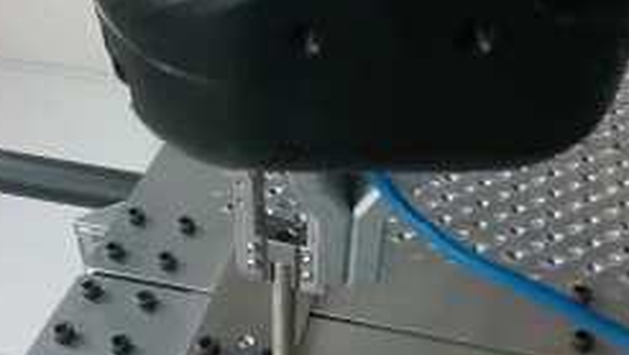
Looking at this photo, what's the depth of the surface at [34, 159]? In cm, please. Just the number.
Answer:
52.4
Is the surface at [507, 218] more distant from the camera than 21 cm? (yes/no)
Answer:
yes
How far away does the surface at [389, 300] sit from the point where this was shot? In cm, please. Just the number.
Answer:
39.6
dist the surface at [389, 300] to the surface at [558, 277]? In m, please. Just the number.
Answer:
0.091
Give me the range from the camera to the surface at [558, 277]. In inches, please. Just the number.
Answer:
16.2
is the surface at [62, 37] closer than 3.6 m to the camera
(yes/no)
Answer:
yes
